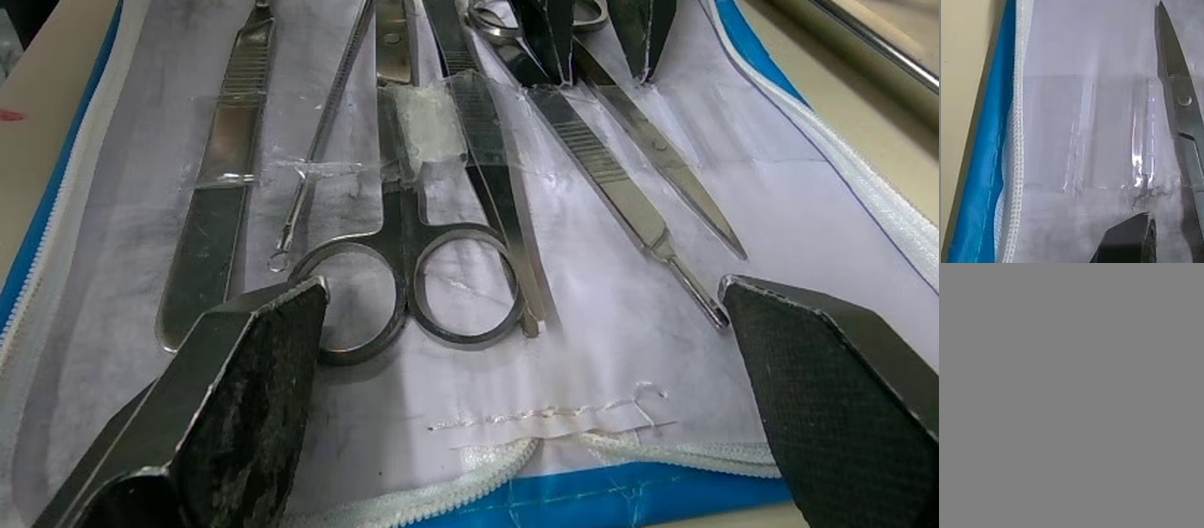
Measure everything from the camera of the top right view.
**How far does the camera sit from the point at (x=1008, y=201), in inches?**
4.3 inches

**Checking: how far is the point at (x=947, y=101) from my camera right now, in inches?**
5.2 inches

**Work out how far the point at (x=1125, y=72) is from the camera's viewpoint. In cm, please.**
12.3 centimetres

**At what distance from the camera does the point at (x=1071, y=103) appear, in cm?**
12.1 centimetres

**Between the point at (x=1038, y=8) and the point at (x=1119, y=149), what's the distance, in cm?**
5.0 centimetres

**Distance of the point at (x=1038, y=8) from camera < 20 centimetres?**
yep

